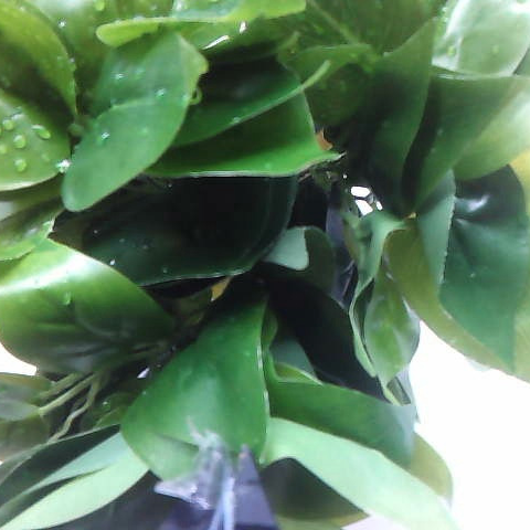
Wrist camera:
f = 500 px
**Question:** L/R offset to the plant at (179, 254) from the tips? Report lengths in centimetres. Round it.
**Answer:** 2 centimetres to the left.

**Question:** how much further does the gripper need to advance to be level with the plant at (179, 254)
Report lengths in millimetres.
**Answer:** 56 millimetres.

